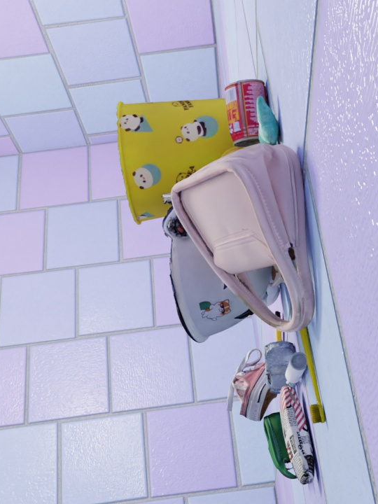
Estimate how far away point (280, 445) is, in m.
1.12
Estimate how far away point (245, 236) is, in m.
0.75
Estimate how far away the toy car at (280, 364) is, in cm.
112.6
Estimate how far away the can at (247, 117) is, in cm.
102.0
